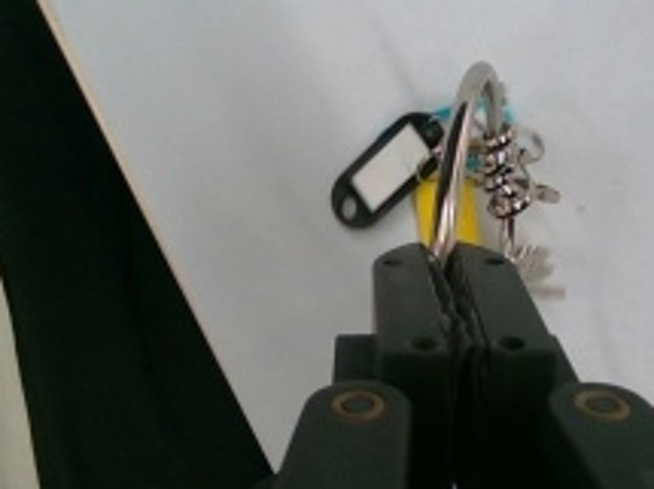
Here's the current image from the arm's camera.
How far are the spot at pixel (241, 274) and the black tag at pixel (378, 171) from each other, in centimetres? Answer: 6.4 cm
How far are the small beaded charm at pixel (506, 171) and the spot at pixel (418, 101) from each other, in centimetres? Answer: 5.9 cm
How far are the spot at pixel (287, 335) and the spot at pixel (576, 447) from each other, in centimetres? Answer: 18.6 cm
